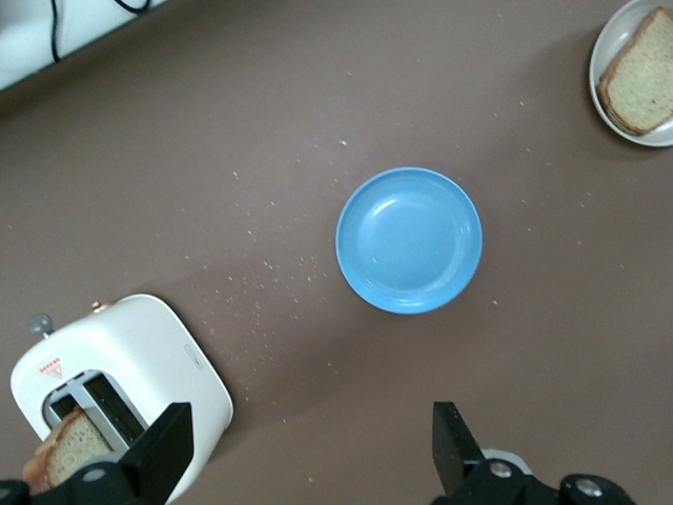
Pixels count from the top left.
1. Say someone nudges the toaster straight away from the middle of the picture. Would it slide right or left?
Left
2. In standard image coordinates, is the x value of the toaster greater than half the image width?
No
